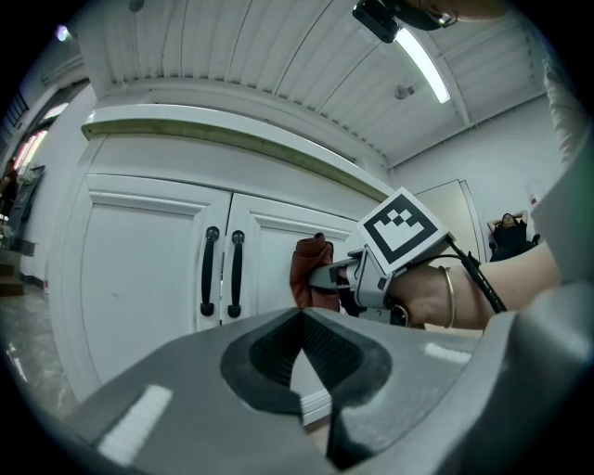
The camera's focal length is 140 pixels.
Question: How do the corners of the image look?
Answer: Dark, with fisheye distortion

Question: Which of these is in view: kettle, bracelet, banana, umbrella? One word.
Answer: Bracelet

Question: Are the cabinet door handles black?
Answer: Yes, they are black.

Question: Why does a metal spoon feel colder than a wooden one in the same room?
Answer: Metal conducts heat away from your hand faster than wood does.

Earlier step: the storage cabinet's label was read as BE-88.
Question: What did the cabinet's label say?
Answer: BE-88

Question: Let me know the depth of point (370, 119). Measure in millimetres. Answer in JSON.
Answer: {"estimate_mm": 1761}

